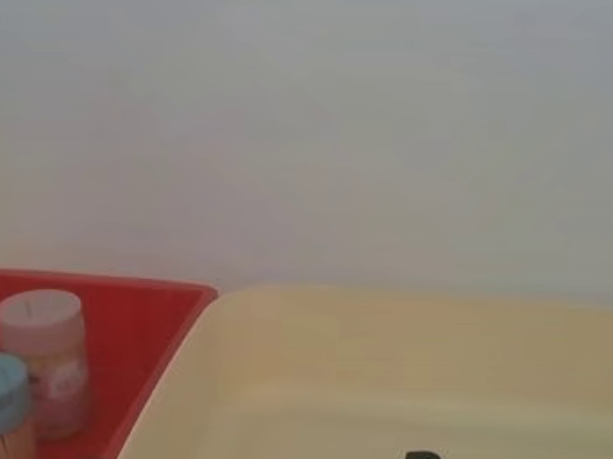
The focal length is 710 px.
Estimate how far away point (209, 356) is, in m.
0.41
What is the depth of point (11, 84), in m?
0.50
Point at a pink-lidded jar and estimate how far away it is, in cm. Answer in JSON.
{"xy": [38, 320], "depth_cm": 38.5}
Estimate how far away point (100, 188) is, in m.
0.52
